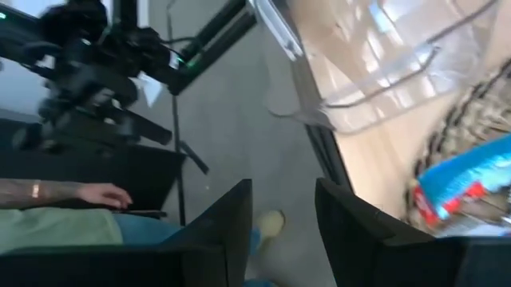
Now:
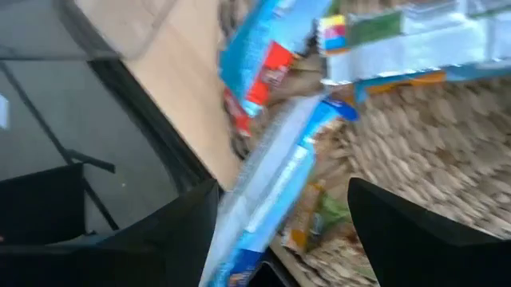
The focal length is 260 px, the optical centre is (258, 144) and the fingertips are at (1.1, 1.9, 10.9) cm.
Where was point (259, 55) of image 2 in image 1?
[466, 185]
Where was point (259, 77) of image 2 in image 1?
[457, 197]
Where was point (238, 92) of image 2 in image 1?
[436, 199]
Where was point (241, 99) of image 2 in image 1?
[437, 204]
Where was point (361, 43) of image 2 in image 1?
out of view
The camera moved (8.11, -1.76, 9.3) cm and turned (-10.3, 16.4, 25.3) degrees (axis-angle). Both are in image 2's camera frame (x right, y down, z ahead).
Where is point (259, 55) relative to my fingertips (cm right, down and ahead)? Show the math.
Match in image 1: (466, 185)
Lens distortion: small
Without the rotation = (466, 185) rotated by (10.3, -16.4, -25.3) degrees = (357, 72)
Parallax in x = 357 - 259 = 98 px
Pixels from centre = 357 - 258 = 99 px
Depth = (focal length * move right - pixels from centre * move ahead) / parallax = (260 * 8.11 - 99 * 9.3) / 98 = (2108.6 - 920.7) / 98 = 1187.9 / 98 = 12.1 cm
Right of the camera = (x - centre x) * depth / focal length = (259 - 258) * 12.1 / 260 = 0.0 cm
Down from the camera = (y - centre y) * depth / focal length = (55 - 144) * 12.1 / 260 = -4.1 cm
Offset = (right, down, depth) - fingertips = (0.0, -4.1, 12.1) - (1.1, 1.9, 10.9) = (-1.1, -6.0, 1.2) cm
Between the fingers? no
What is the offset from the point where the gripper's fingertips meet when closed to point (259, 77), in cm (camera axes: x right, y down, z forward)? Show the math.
Match in image 1: (457, 197)
Lens distortion: small
Without the rotation = (457, 197) rotated by (10.3, -16.4, -25.3) degrees = (354, 84)
Parallax in x = 354 - 259 = 95 px
Pixels from centre = 354 - 258 = 96 px
Depth = (focal length * move right - pixels from centre * move ahead) / parallax = (260 * 8.11 - 96 * 9.3) / 95 = (2108.6 - 892.8) / 95 = 1215.8 / 95 = 12.8 cm
Right of the camera = (x - centre x) * depth / focal length = (259 - 258) * 12.8 / 260 = 0.0 cm
Down from the camera = (y - centre y) * depth / focal length = (77 - 144) * 12.8 / 260 = -3.3 cm
Offset = (right, down, depth) - fingertips = (0.0, -3.3, 12.8) - (1.1, 1.9, 10.9) = (-1.1, -5.2, 1.9) cm
Between the fingers? no
